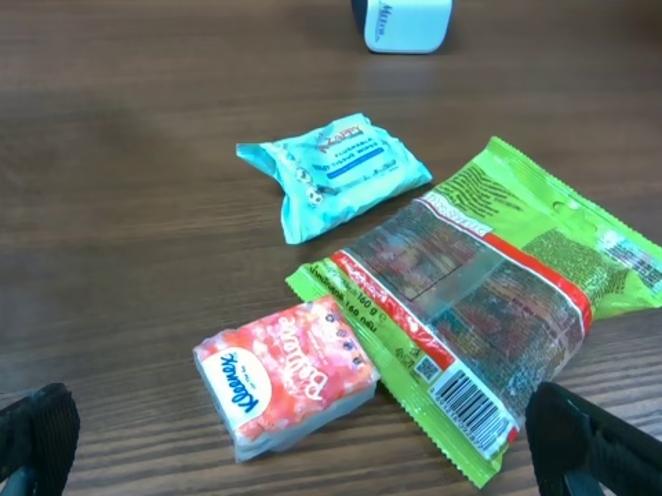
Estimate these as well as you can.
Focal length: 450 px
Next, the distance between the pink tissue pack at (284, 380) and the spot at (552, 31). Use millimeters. It comes to 584 millimeters.
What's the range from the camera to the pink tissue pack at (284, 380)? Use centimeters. About 20.0 centimeters from the camera.
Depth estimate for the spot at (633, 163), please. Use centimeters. The spot at (633, 163) sits about 39.8 centimeters away.
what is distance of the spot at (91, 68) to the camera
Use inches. It's about 16.1 inches away.
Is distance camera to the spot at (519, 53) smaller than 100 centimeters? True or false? True
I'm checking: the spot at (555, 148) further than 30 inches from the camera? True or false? False
